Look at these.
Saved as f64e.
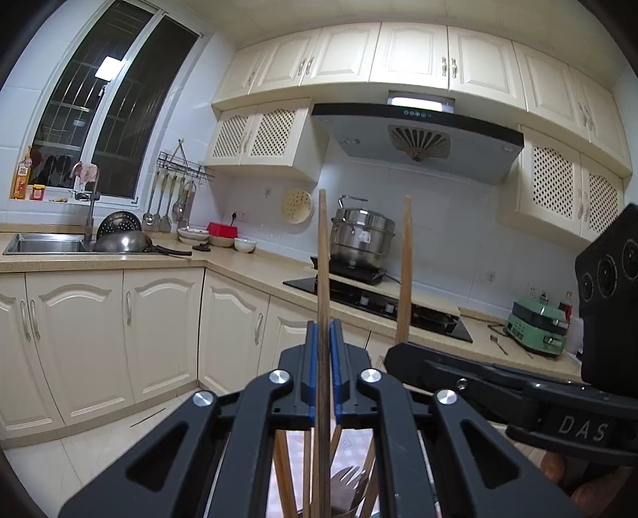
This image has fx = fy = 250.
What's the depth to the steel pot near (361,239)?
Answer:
1002mm
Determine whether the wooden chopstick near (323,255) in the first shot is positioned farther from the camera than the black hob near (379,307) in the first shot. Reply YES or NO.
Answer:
NO
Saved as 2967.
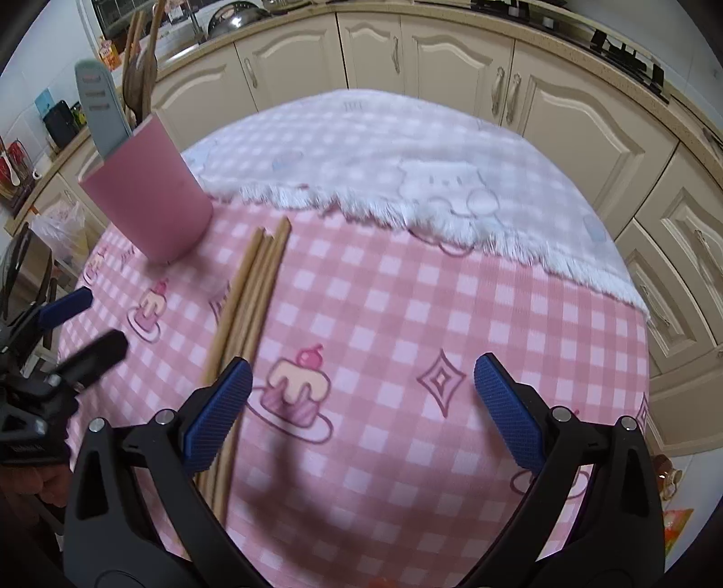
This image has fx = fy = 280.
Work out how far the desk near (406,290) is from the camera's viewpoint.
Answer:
161mm
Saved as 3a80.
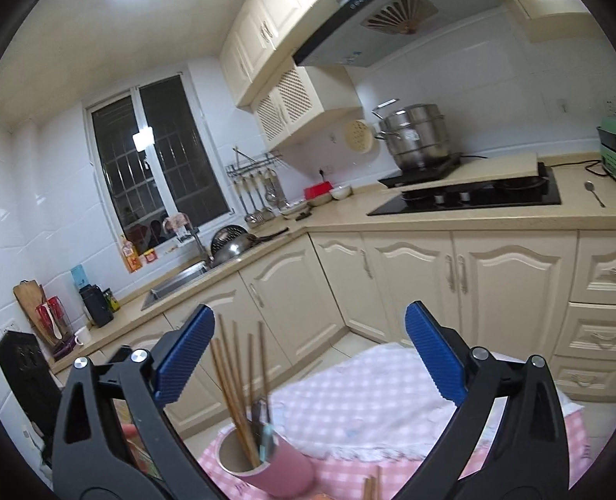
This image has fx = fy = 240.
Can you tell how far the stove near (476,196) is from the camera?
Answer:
647mm
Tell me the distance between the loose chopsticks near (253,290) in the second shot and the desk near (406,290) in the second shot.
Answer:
96mm
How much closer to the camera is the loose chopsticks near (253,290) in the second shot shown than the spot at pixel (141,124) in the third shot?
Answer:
1116mm
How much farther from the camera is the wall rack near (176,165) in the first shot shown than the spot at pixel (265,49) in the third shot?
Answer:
284mm
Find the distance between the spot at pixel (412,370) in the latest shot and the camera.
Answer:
324mm
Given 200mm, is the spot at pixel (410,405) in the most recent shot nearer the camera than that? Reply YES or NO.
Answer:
NO
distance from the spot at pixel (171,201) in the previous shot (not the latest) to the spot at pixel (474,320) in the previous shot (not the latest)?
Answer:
221mm
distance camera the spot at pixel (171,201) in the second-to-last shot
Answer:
167mm
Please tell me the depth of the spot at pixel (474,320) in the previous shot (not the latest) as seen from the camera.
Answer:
147mm
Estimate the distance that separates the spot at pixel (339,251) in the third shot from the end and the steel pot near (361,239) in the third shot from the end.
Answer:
111mm
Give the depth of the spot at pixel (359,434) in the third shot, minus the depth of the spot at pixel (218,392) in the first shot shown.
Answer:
-845mm
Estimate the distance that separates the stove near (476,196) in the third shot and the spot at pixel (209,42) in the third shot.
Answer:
2049mm
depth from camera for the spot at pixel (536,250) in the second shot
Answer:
159mm
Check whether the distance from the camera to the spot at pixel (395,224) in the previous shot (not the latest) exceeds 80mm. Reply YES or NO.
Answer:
YES
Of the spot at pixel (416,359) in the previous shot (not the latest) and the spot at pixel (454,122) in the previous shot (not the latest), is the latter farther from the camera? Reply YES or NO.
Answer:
YES
